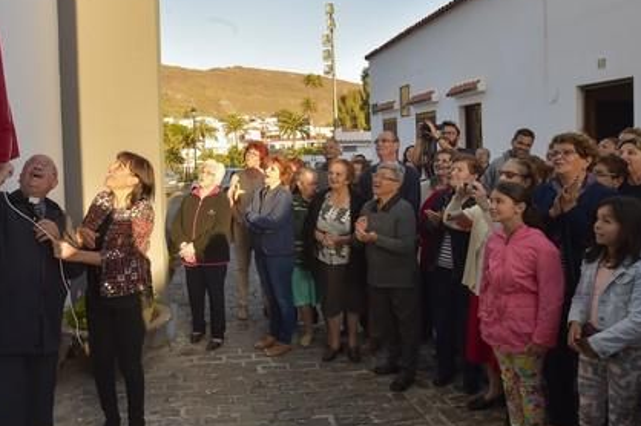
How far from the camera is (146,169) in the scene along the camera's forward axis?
13.1 ft

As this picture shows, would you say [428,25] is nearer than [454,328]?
No

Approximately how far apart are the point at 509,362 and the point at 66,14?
480cm

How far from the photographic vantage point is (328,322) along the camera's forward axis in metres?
5.86

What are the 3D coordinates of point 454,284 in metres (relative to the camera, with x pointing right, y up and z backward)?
(1.01, -0.54, -5.00)

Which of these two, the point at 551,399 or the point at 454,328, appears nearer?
the point at 551,399

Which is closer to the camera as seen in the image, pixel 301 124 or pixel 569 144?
pixel 569 144

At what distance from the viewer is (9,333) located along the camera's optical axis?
3.09m

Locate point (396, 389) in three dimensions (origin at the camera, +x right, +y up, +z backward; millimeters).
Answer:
(578, -1366, -5050)

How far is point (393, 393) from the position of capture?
503 centimetres

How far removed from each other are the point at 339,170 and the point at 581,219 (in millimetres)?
2168

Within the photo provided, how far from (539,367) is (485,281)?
0.56 meters

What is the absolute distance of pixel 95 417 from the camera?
445 cm

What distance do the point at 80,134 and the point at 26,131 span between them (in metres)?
1.43

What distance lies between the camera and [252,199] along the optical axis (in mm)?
6172

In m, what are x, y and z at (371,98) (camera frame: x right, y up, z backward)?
(1.70, 3.83, -21.84)

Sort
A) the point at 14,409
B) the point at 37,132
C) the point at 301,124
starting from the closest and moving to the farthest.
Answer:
1. the point at 14,409
2. the point at 37,132
3. the point at 301,124

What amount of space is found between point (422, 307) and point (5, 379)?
3704mm

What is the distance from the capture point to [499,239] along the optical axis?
3.93 m

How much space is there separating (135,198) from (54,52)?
240cm

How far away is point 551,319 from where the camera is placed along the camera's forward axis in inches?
146

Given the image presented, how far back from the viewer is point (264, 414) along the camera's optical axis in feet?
15.1

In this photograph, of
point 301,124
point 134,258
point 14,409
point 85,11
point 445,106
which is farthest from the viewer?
point 301,124
